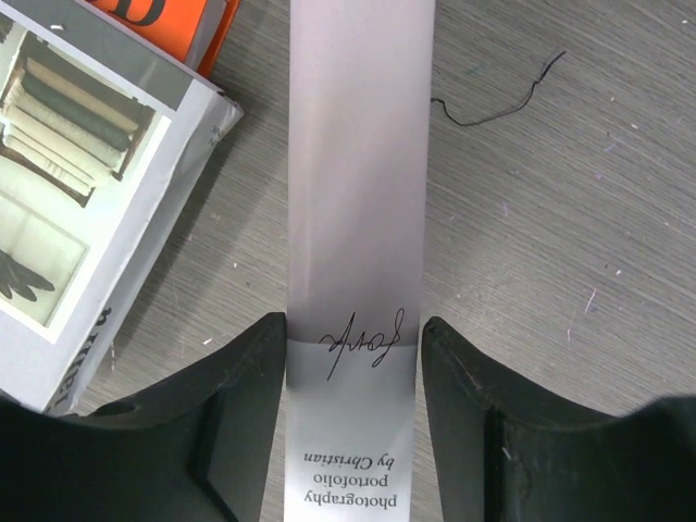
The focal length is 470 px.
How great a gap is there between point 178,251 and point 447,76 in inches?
8.10

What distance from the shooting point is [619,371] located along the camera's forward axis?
0.31 meters

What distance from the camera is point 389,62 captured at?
12.4cm

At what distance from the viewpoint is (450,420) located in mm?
102

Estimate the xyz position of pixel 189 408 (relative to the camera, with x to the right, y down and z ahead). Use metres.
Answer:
(-0.025, 0.023, 0.073)

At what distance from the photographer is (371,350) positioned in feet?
0.44

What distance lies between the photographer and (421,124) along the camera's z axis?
128 millimetres

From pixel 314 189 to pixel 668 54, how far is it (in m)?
0.27

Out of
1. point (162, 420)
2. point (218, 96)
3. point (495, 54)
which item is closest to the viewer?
point (162, 420)

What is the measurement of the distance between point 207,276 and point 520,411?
0.27 m

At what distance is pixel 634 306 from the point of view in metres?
0.30

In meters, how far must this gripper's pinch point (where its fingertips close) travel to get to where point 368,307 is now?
0.02

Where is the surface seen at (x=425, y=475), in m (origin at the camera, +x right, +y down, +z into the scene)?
(0.055, 0.152, 0.328)

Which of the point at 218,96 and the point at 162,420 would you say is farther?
the point at 218,96

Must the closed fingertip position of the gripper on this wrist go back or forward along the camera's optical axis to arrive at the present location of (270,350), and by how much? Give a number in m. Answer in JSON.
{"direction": "back", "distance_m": 0.024}

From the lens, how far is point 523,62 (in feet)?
0.92

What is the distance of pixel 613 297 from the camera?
0.30m

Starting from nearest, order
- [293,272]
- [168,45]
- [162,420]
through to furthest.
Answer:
[162,420] → [293,272] → [168,45]

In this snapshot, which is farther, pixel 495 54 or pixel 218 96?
pixel 495 54

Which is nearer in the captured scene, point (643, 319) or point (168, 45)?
point (168, 45)

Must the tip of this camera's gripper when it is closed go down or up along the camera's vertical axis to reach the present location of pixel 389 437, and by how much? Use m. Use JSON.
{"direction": "down", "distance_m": 0.033}

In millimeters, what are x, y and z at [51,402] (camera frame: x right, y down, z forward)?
(-166, 80, 265)

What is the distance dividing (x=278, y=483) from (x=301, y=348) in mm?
239

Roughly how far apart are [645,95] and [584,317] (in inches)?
5.58

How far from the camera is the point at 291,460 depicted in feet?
0.47

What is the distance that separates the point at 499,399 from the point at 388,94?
0.274ft

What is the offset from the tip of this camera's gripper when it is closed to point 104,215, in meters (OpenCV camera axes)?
(-0.127, -0.043, 0.097)
